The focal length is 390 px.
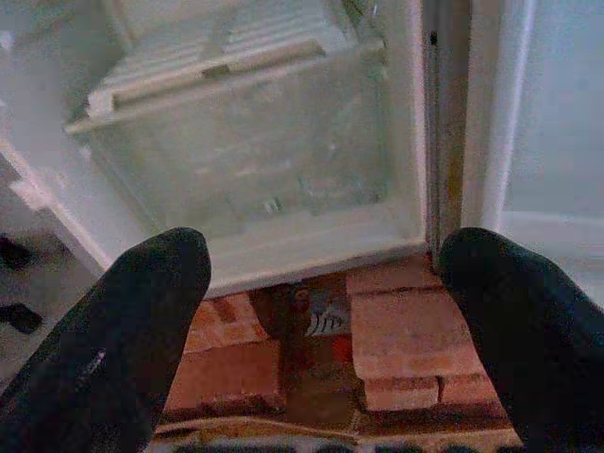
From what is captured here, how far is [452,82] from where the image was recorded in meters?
0.301

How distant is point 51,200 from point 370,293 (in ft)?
1.258

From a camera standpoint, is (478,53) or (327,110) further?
(327,110)

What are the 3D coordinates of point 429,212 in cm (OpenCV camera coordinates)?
(13.4, -1.5, 41.6)

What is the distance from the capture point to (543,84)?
10.06 inches

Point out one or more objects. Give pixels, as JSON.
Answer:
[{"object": "clear drawer", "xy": [246, 159]}]

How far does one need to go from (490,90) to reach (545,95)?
7.5 cm

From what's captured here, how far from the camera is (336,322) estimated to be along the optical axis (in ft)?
2.245

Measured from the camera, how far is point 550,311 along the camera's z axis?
0.066 metres

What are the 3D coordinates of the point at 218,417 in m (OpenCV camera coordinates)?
(-0.132, 0.290, 0.583)

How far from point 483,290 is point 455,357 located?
15.37 inches

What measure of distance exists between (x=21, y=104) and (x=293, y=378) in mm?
507

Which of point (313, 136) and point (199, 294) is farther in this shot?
point (313, 136)

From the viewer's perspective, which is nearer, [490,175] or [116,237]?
[490,175]

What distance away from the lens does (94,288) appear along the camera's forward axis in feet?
0.226

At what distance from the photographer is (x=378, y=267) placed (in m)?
0.520

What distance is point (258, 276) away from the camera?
51.1 cm

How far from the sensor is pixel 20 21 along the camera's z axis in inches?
15.83
